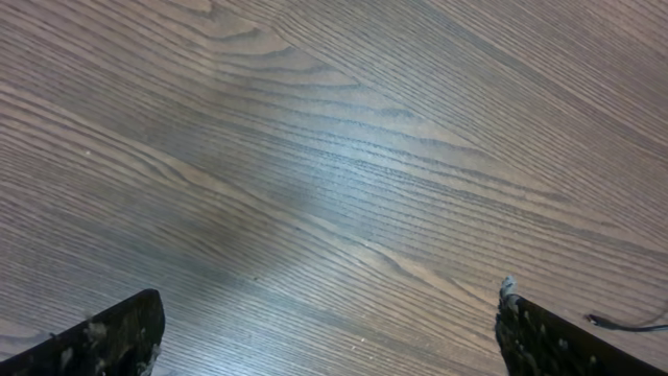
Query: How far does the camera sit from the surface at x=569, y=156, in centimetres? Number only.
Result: 33.7
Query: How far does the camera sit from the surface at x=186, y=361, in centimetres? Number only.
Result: 27.8
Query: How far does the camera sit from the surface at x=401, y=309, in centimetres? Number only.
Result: 31.3
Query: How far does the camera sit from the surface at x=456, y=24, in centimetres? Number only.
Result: 30.3
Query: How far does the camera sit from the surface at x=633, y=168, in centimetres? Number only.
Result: 35.4
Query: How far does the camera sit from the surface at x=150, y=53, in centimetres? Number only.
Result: 25.6
